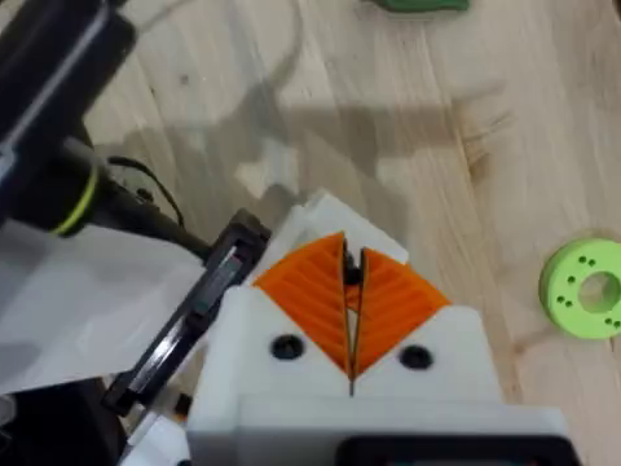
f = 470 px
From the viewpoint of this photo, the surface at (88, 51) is 9.6 centimeters away.
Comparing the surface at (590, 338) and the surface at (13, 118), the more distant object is the surface at (590, 338).
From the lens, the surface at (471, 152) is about 38.5 centimeters away.
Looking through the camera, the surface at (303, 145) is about 38.6 centimeters away.
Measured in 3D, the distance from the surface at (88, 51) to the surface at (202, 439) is 8.7 centimeters.
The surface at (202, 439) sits 11.1 centimeters from the camera.
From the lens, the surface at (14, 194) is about 9.7 centimeters away.
